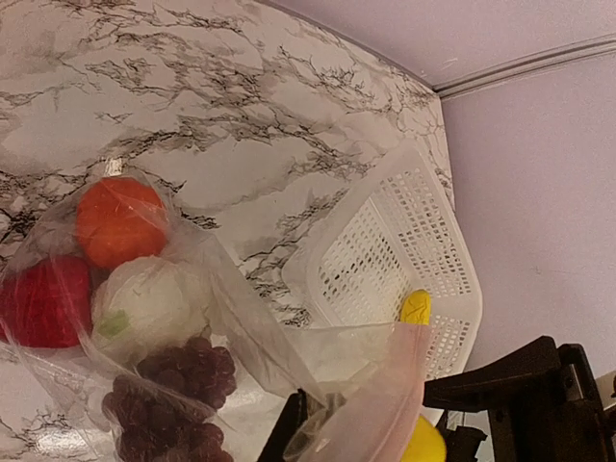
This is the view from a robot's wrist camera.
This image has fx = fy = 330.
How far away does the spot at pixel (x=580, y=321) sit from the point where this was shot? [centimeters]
50

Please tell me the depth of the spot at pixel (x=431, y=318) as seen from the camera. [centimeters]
55

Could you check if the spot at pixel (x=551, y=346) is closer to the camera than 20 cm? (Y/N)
Y

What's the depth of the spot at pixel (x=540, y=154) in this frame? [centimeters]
57

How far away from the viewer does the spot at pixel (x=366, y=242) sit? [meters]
0.47

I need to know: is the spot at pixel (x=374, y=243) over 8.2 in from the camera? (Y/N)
Y

